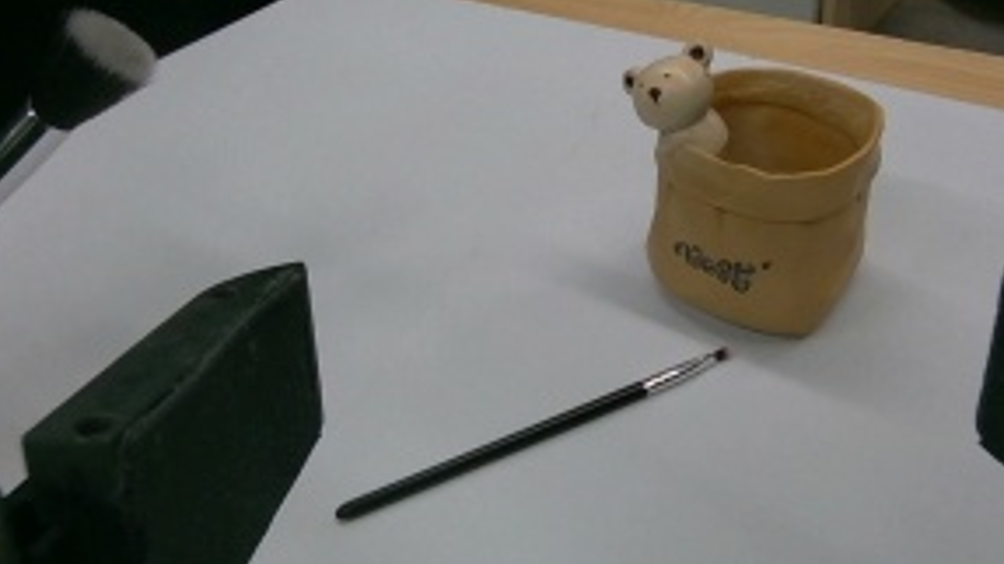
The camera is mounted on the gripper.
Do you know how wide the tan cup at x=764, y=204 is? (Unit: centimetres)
Best guess: 7.1 centimetres.

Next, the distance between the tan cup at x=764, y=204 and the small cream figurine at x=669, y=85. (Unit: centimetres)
roughly 5.0 centimetres

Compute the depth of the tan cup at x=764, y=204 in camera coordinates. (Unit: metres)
The camera is 0.249 metres from the tan cup at x=764, y=204.

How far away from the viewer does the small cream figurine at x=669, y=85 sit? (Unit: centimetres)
Somewhere near 24.8 centimetres.

